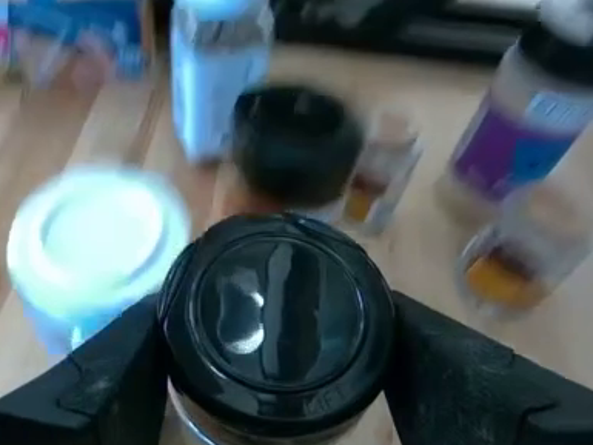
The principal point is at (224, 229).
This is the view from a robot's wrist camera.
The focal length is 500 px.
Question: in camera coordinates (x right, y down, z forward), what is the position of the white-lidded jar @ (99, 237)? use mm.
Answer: (-31, 2, 124)

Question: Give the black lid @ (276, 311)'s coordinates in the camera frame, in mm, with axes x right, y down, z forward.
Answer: (10, 15, 92)

